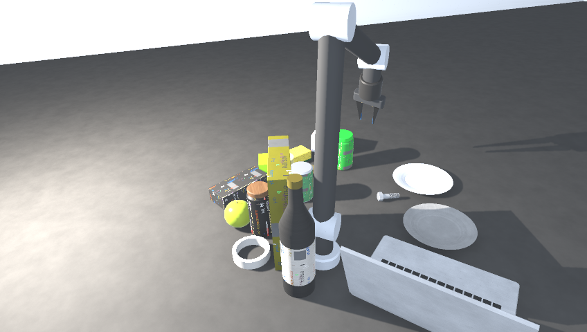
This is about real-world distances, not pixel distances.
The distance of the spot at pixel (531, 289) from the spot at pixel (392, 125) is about 88.8 cm.
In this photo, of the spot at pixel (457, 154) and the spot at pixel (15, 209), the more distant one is the spot at pixel (457, 154).
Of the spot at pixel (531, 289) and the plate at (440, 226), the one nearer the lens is the spot at pixel (531, 289).
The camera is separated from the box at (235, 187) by 111.4 cm.
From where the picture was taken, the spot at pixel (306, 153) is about 130.5 cm away.
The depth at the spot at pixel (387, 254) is 89.6 cm.
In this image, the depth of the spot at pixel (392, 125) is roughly 155.9 cm.
